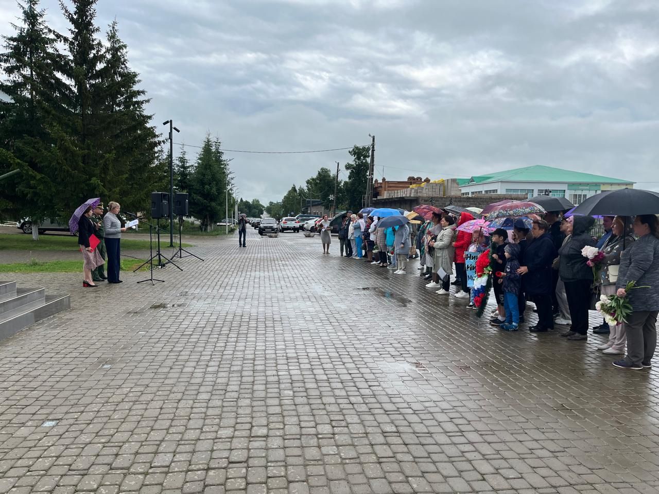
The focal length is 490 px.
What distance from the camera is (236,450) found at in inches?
149

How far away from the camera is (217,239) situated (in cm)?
3900

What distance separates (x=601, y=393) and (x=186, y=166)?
4711 cm

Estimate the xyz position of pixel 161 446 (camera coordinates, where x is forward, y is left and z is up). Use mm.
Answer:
(3826, 1307, -1560)

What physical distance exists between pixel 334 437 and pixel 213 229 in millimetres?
51766

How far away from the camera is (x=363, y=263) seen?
62.0ft

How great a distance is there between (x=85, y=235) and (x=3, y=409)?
7680 millimetres

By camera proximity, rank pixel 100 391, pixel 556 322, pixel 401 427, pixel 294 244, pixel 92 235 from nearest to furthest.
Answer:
1. pixel 401 427
2. pixel 100 391
3. pixel 556 322
4. pixel 92 235
5. pixel 294 244

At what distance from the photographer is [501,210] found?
843 cm

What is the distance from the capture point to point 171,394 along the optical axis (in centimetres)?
496

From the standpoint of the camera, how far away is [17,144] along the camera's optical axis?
70.4 feet

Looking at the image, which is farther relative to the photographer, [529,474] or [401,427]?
[401,427]

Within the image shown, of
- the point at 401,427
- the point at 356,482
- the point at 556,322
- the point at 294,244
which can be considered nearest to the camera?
the point at 356,482

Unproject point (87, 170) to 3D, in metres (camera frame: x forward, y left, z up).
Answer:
(21.91, 10.81, 3.41)

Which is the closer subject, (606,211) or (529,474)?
(529,474)

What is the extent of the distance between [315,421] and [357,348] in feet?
8.30

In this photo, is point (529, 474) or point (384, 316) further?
point (384, 316)

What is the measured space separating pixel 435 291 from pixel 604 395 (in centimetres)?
698

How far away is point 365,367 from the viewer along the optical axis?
5.98 meters

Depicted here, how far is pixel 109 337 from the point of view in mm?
7246

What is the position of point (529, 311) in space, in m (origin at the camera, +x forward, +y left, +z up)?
(9.75, -3.97, -1.27)

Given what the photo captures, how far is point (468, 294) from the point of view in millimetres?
11336

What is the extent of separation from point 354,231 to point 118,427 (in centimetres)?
1730
